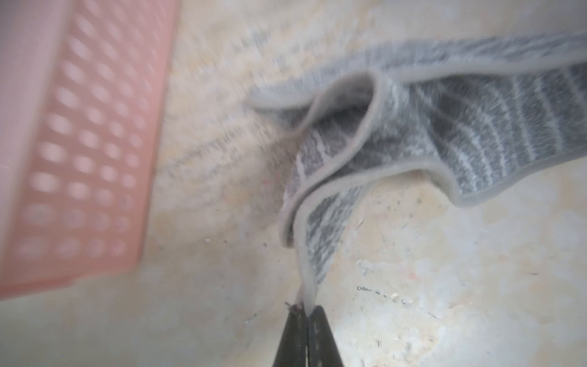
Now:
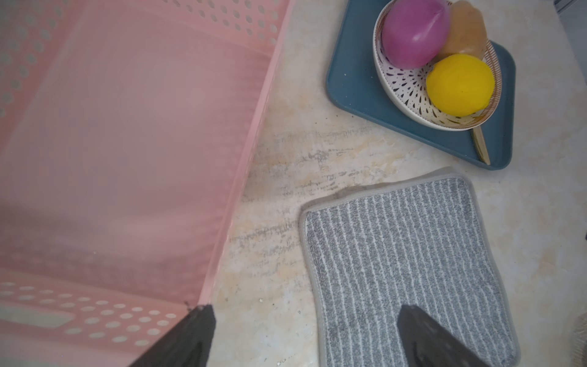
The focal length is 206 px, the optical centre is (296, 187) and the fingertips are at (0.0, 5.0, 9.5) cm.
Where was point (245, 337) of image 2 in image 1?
[192, 293]
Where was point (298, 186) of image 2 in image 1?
[234, 84]
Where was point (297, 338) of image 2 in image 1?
[268, 281]
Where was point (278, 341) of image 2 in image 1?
[240, 290]
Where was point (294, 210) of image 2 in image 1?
[235, 114]
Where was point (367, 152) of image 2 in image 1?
[328, 11]
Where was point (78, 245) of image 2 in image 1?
out of view
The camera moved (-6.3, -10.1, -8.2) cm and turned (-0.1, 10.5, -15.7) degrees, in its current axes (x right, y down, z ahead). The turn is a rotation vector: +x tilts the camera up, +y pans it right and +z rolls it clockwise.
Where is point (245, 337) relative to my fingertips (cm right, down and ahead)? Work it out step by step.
Match in image 1: (192, 293)
Lens distortion: small
Without the rotation = (192, 293) rotated by (0.1, -10.5, 15.7) degrees = (110, 265)
Parallax in x = 110 - 245 = -135 px
Pixels from centre = 110 - 296 = -186 px
Depth = (focal length * move right - pixels from centre * move ahead) / parallax = (206 * (-6.3) - (-186) * (-8.2)) / (-135) = (-1297.8 - 1525.2) / (-135) = -2823 / (-135) = 20.9 cm
Right of the camera: about -5.3 cm
Down from the camera: about 14.2 cm
Offset = (right, down, depth) - fingertips = (-5.3, 14.2, 20.9) - (0.0, 5.0, 9.5) = (-5.3, 9.2, 11.4) cm
Between the fingers? no
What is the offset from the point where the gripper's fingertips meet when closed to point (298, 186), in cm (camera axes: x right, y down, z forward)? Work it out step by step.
Match in image 1: (234, 84)
Lens distortion: small
Without the rotation = (234, 84) rotated by (0.1, -10.5, 15.7) degrees = (224, 58)
Parallax in y = 58 - 186 = -128 px
Pixels from centre = 58 - 187 = -129 px
Depth = (focal length * move down - pixels from centre * move ahead) / parallax = (206 * (-10.1) - (-129) * (-8.2)) / (-128) = (-2080.6 - 1057.8) / (-128) = -3138.4 / (-128) = 24.5 cm
Right of the camera = (x - centre x) * depth / focal length = (298 - 296) * 24.5 / 206 = 0.2 cm
Down from the camera = (y - centre y) * depth / focal length = (186 - 187) * 24.5 / 206 = -0.1 cm
Offset = (right, down, depth) - fingertips = (0.2, -0.1, 24.5) - (0.0, 5.0, 9.5) = (0.2, -5.1, 15.0) cm
Between the fingers? no
